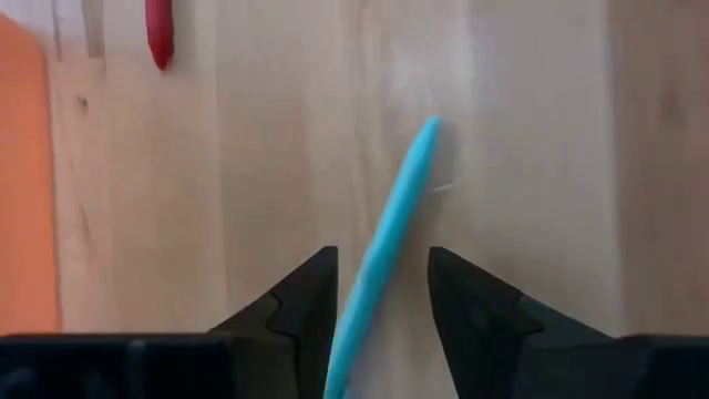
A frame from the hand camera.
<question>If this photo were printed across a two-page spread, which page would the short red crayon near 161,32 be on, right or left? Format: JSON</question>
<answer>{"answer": "left"}</answer>
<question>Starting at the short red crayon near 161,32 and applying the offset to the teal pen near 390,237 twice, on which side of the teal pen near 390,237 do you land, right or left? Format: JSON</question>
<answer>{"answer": "right"}</answer>
